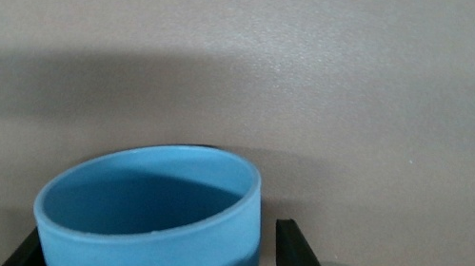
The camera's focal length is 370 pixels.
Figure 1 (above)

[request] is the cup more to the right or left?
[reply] left
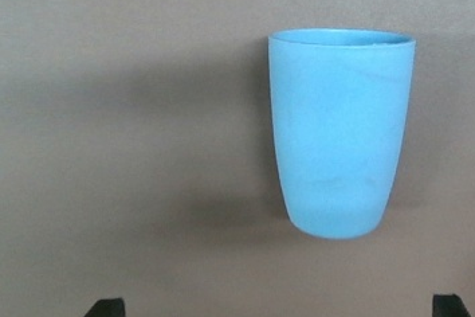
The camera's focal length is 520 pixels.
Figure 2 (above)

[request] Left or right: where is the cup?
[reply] right
